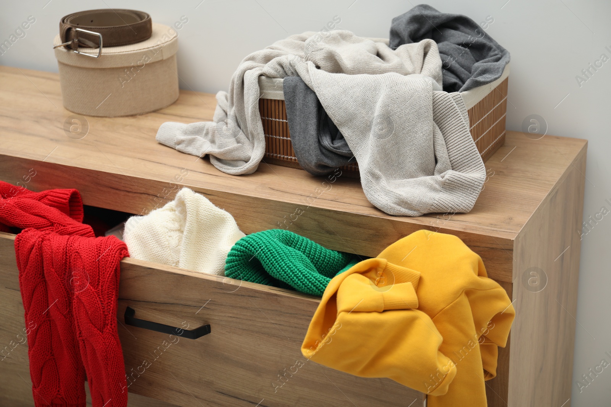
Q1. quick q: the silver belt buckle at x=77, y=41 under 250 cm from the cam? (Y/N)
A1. Y

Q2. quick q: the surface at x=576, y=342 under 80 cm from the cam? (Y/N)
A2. N

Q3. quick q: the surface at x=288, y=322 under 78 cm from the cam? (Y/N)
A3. N

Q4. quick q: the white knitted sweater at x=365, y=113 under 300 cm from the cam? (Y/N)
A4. Y

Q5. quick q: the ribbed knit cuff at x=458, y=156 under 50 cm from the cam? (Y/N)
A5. N

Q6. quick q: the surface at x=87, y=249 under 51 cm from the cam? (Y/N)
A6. N

